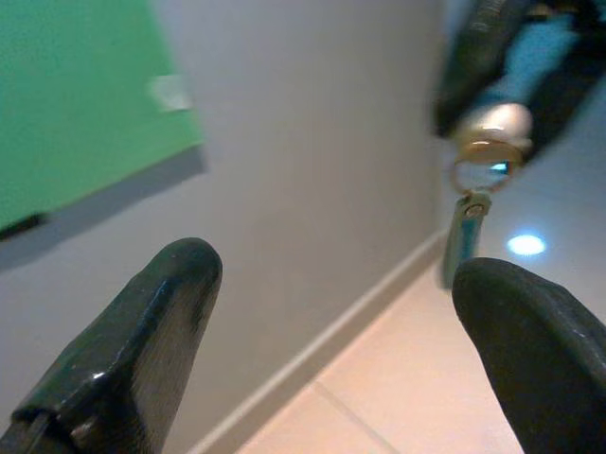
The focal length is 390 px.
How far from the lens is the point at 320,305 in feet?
2.95

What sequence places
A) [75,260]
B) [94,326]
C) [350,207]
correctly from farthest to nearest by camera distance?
1. [350,207]
2. [75,260]
3. [94,326]

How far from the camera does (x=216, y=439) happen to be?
810 millimetres

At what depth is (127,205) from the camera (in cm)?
51.6

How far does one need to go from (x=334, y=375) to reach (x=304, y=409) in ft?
0.35

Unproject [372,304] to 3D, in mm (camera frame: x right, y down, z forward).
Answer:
(177, 207, 1018)

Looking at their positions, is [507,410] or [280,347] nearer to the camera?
[507,410]

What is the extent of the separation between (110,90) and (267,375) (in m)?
0.66

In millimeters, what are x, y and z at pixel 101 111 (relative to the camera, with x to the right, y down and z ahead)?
(-237, -134, 448)

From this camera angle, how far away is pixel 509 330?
8.1 centimetres

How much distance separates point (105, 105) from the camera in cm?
44.9

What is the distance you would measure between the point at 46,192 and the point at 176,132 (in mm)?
169

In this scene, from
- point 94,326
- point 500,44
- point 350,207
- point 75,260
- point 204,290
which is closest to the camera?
point 94,326

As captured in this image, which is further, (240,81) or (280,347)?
(280,347)

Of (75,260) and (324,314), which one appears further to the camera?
(324,314)

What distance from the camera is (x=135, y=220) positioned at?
1.744 ft

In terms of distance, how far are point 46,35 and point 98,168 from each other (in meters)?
0.15

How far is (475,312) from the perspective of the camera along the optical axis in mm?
94

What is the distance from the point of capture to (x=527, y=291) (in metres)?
0.08

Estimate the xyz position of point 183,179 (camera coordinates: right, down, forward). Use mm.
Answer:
(-176, -67, 556)

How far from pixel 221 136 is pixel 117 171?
0.16 meters

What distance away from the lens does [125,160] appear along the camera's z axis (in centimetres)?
48.6

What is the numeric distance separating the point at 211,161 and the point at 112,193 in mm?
146
